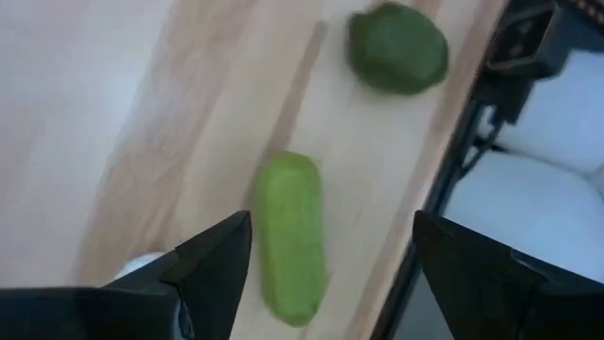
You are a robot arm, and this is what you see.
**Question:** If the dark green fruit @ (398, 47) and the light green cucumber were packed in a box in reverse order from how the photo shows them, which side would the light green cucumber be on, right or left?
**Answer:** Right

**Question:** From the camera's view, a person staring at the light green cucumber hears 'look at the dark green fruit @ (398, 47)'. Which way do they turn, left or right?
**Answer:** Right

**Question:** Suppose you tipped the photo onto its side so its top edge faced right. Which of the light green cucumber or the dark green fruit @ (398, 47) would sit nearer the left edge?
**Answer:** The light green cucumber

